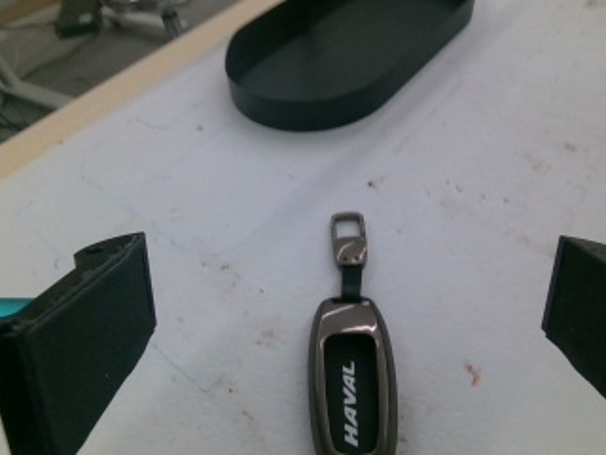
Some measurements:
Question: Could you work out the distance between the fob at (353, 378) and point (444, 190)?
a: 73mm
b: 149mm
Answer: b

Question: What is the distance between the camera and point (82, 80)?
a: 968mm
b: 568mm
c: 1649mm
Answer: c

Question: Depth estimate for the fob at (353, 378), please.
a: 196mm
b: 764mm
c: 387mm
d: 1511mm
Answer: a

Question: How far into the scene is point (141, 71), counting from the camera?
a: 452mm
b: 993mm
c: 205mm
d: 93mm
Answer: a

